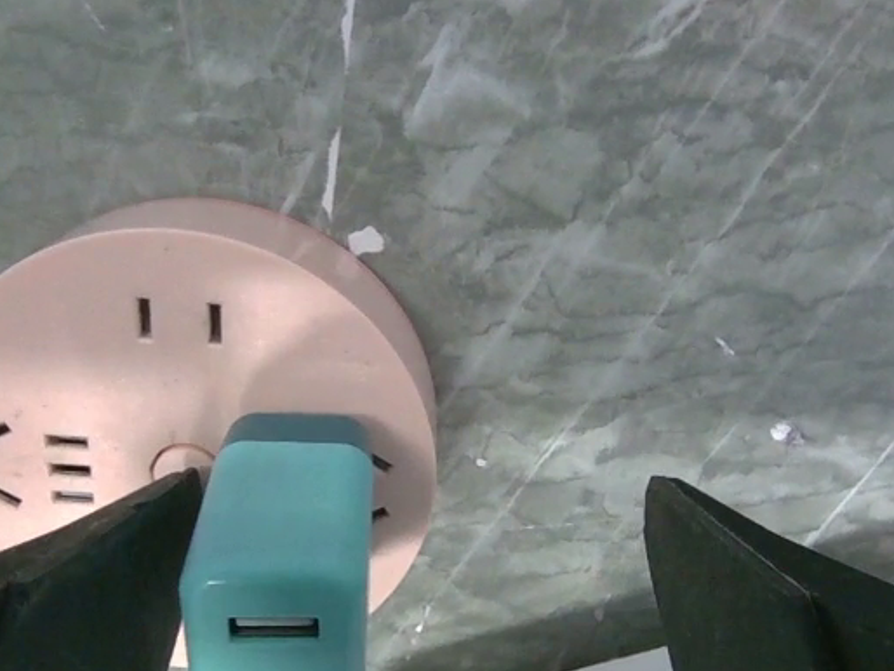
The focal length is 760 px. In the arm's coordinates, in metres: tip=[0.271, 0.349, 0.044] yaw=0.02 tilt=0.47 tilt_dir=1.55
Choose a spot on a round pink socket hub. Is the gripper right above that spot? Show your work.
Round pink socket hub: at (193, 317)
Going straight down, the gripper lands at: (426, 477)
Offset right in the picture ≈ -0.042 m
Offset up in the picture ≈ 0.036 m
Picture right, in the arm's axes = (cos(yaw), sin(yaw)) = (cos(0.02), sin(0.02)) = (1.000, 0.020)
Picture up, in the arm's axes = (-sin(yaw), cos(yaw)) = (-0.020, 1.000)
Move = offset right · picture right + offset up · picture up = -0.042 · (1.000, 0.020) + 0.036 · (-0.020, 1.000) = (-0.043, 0.035) m
Target = tip + move = (0.271, 0.349) + (-0.043, 0.035) = (0.228, 0.384) m
Length of the move = √((-0.043)² + 0.035²) = 0.055 m
Lined up (within 0.02 m)? 0.055 ≥ 0.02, so no
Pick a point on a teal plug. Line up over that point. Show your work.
Teal plug: at (275, 577)
Going straight down, the gripper lands at: (426, 477)
Offset right in the picture ≈ -0.022 m
Offset up in the picture ≈ 0.007 m (as if seen from straight overhead; perspective puts the point's pixel below the landing spot)
Picture right, in the arm's axes = (cos(yaw), sin(yaw)) = (cos(0.02), sin(0.02)) = (1.000, 0.020)
Picture up, in the arm's axes = (-sin(yaw), cos(yaw)) = (-0.020, 1.000)
Move = offset right · picture right + offset up · picture up = -0.022 · (1.000, 0.020) + 0.007 · (-0.020, 1.000) = (-0.022, 0.007) m
Target = tip + move = (0.271, 0.349) + (-0.022, 0.007) = (0.249, 0.356) m
Length of the move = √((-0.022)² + 0.007²) = 0.023 m
Already lined up (within 0.02 m)? 0.023 ≥ 0.02, so no
